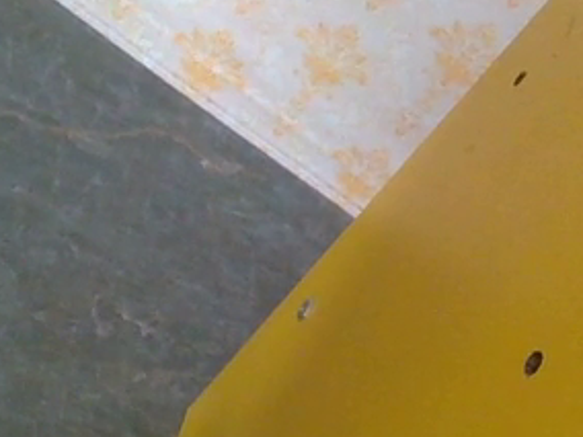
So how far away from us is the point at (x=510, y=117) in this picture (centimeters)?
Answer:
24.4 cm
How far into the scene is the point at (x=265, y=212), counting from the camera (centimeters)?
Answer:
59.2 cm
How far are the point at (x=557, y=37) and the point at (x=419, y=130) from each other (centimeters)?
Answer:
35.1 cm
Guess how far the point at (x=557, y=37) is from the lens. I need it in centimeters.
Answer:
24.7 cm
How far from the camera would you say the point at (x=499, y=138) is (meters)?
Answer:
0.244 m
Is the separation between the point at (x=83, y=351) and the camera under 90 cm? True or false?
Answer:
True
